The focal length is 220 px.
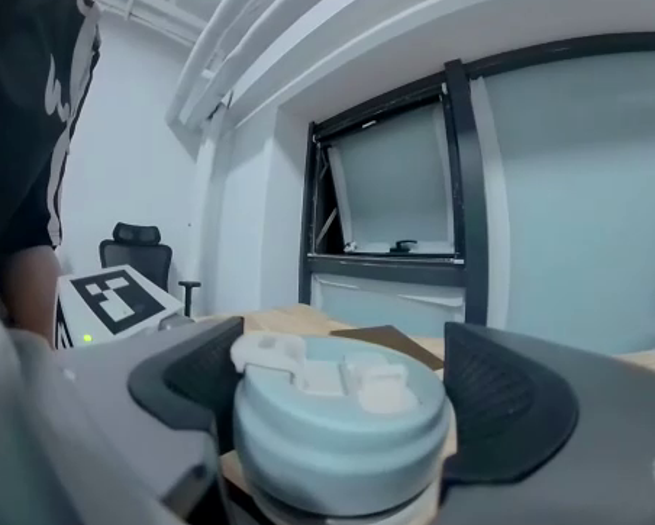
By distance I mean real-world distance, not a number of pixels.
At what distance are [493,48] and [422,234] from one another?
38.45 inches

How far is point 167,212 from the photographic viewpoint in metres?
1.66

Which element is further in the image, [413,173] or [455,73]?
[413,173]

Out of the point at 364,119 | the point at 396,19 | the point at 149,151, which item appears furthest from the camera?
the point at 149,151

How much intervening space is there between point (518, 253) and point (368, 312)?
74.0 cm

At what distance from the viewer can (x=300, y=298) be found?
1364 mm

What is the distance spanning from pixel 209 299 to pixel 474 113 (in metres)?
2.10

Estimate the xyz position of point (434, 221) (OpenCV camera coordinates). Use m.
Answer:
(0.563, -0.205, 1.061)

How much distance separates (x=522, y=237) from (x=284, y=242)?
115.1 centimetres

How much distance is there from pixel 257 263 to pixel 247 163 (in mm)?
721

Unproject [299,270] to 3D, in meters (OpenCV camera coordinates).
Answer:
(-0.173, 0.050, 1.351)

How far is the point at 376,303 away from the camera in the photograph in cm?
109.8

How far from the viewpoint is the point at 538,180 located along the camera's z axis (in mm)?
572

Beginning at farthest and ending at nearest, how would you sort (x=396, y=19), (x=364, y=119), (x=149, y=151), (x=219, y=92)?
1. (x=149, y=151)
2. (x=219, y=92)
3. (x=364, y=119)
4. (x=396, y=19)

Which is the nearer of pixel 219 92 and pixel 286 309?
pixel 286 309

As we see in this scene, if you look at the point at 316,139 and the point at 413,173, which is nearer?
the point at 413,173

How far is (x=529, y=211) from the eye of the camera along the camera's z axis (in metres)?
0.61

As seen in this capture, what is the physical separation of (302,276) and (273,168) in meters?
0.66

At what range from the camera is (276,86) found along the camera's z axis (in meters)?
1.13

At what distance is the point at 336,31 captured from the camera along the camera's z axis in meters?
0.70

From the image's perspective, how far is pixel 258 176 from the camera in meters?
1.21

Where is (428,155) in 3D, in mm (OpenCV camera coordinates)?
(517, -532, 957)

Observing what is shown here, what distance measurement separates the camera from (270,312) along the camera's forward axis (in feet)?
2.67
